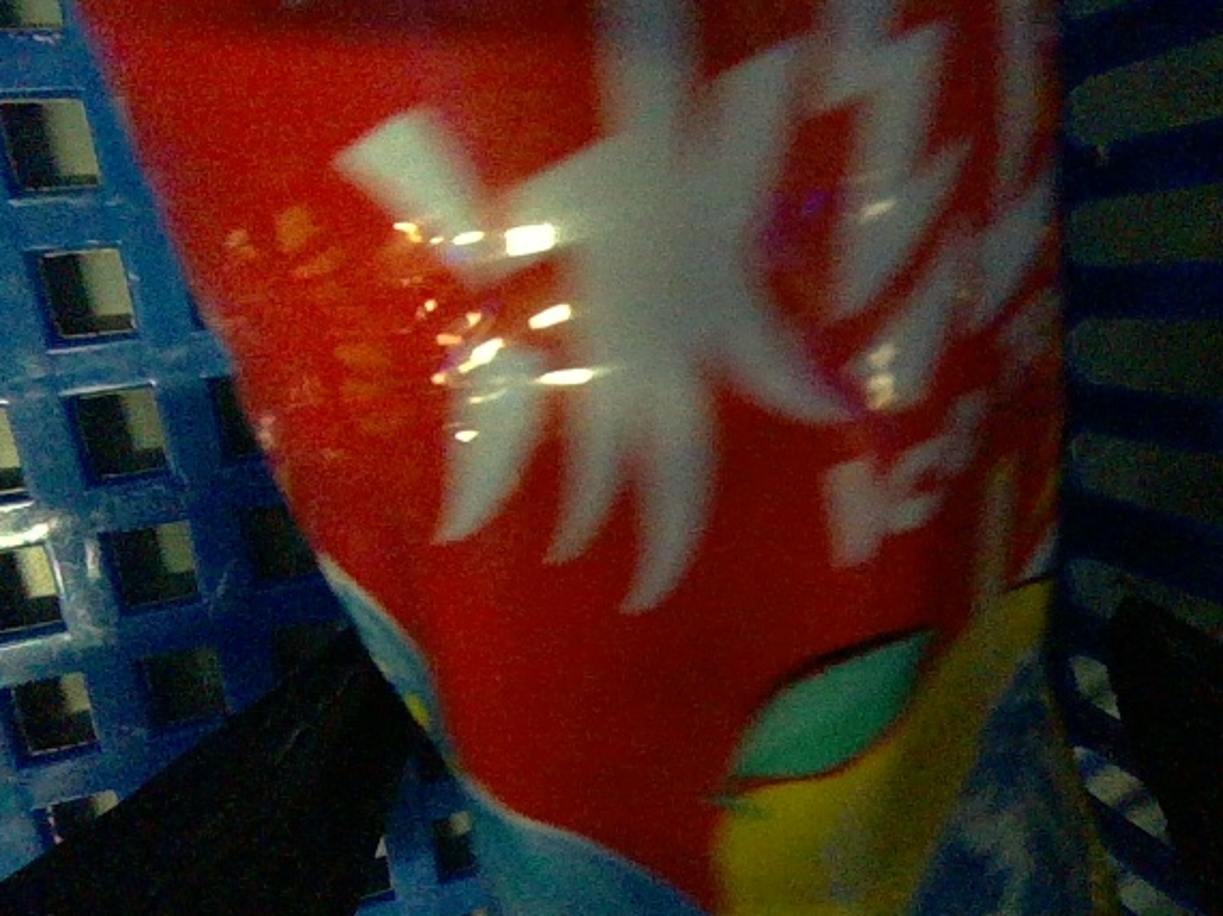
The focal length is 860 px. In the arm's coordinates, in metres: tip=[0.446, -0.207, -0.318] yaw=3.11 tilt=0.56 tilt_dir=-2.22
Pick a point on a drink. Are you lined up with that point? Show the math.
Drink: pixel (644, 340)
Where the gripper would land: (754, 626)
Gap right in the picture ≈ -0.023 m
Gap up in the picture ≈ 0.032 m
Picture right, in the arm's axes = (cos(yaw), sin(yaw)) = (cos(3.11), sin(3.11)) = (-1.000, 0.032)
Picture up, in the arm's axes = (-sin(yaw), cos(yaw)) = (-0.032, -1.000)
Move = gap right × picture right + gap up × picture up = -0.023 × (-1.000, 0.032) + 0.032 × (-0.032, -1.000) = (0.022, -0.033) m
Target = tip + move = (0.446, -0.207) + (0.022, -0.033) = (0.468, -0.240) m
Distance to move = √(0.022² + (-0.033)²) = 0.040 m
Lined up (within 0.02 m)? 0.040 ≥ 0.02, so no
